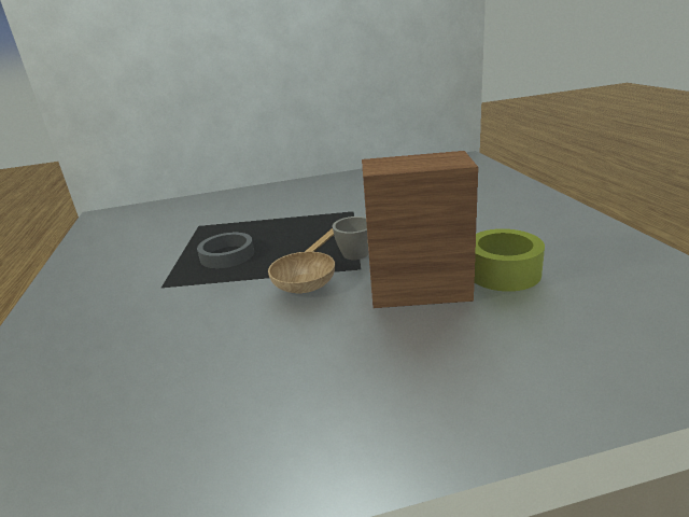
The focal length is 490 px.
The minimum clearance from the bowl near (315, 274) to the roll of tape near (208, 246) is 9 centimetres.
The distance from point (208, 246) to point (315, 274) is 23 centimetres.
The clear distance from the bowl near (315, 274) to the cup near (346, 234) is 4 centimetres.
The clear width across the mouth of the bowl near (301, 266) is 10 centimetres.
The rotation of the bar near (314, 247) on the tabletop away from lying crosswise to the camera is 64°.
